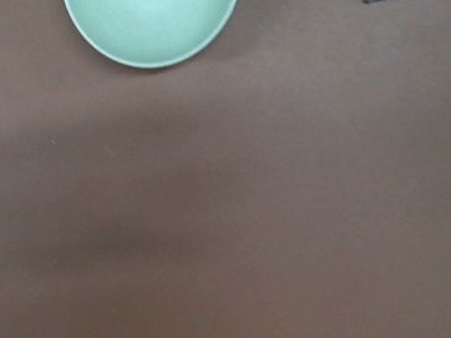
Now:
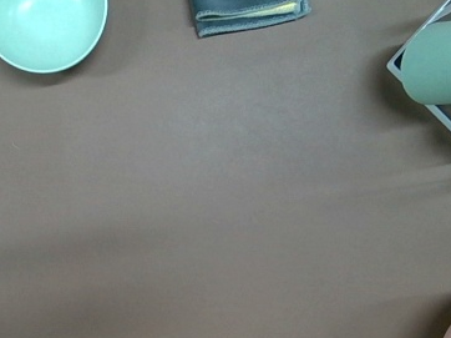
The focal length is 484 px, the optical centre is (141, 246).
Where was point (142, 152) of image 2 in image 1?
[273, 162]
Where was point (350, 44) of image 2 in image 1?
out of view
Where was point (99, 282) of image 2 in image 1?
[208, 315]
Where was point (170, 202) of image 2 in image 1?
[305, 226]
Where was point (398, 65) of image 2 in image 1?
out of view
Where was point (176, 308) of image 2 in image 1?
out of view
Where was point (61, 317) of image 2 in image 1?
out of view
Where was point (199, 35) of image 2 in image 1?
out of view
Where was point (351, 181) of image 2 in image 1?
out of view
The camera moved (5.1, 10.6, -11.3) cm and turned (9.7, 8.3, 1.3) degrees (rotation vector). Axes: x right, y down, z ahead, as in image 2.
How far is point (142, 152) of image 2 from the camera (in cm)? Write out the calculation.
Match in image 1: (273, 162)
Lens distortion: small
With the camera's turn undone = (273, 162) rotated by (-9.7, -8.3, -1.3) degrees = (198, 244)
Shift in y = 244 - 152 = 92 px
Pixels from centre = 244 - 246 = -2 px
Depth = (focal length * move down - pixels from centre * move ahead) / shift = (484 * 10.6 - (-2) * (-11.3)) / 92 = (5130.4 - 22.6) / 92 = 5107.8 / 92 = 55.5 cm
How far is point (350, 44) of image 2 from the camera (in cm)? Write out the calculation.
Match in image 1: out of view, so can't triangulate
Depth by eye ~ 53.3 cm
